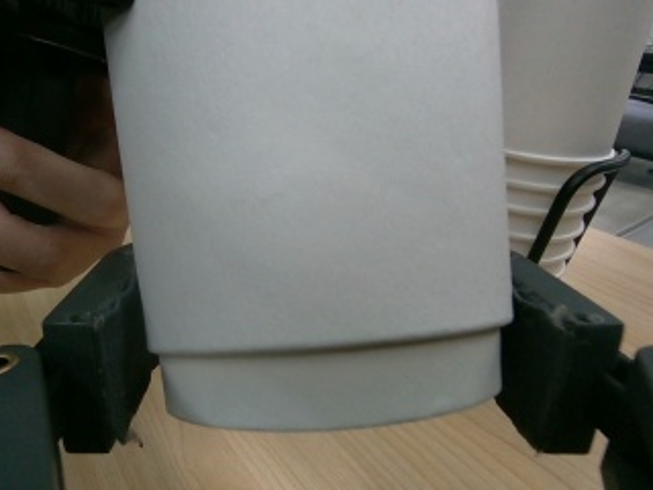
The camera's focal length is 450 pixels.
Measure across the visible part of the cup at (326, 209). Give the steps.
Physical size: about 6.0 cm
Opposite edges: (132, 219), (507, 201)
Apparent size = sqrt((507 - 132)^2 + (219 - 201)^2) = 375 px
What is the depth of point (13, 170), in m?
0.139
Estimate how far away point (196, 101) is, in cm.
6.1
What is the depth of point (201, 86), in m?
0.061
